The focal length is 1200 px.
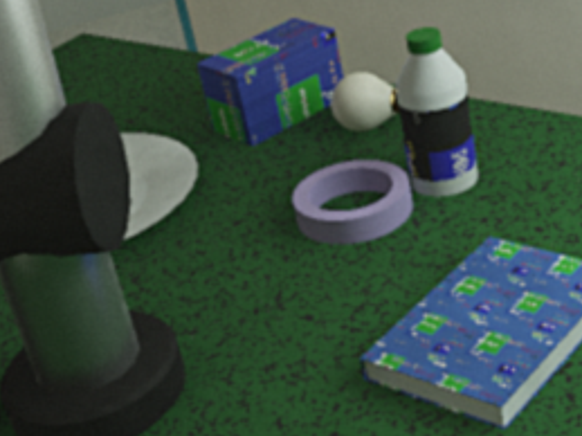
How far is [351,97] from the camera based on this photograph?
3.836 feet

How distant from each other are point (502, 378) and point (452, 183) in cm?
29.0

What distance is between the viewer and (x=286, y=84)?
1226mm

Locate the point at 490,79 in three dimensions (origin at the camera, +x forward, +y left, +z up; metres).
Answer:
(1.458, -0.243, 0.168)

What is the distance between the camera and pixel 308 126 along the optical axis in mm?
1237

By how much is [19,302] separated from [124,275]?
0.761 ft

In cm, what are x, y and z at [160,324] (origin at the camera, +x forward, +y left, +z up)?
(91.3, 9.8, -8.1)

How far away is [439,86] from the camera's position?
40.02 inches

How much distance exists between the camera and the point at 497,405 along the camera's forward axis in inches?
30.83

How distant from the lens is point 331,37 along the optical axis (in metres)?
1.245

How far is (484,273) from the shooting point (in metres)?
0.916

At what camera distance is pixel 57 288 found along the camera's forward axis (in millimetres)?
815

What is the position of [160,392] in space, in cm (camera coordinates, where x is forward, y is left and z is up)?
(86.1, 9.2, -12.4)

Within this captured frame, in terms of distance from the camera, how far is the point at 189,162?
46.51 inches
